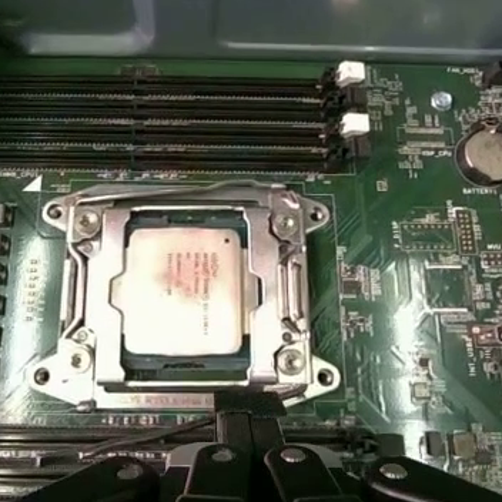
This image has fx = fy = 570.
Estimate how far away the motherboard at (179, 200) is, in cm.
20.7
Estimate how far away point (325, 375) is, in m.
0.190
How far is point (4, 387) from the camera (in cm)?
18.5
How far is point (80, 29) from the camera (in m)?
0.215
